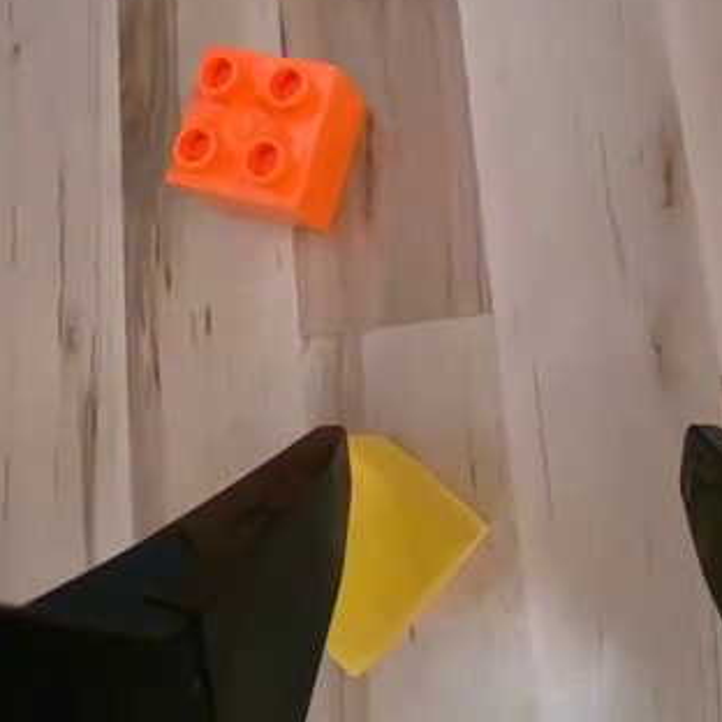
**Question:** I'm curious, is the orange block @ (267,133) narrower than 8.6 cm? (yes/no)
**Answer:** Yes

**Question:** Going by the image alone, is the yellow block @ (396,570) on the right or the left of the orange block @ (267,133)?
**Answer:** Right

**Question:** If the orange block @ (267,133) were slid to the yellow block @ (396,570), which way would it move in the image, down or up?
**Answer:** Down

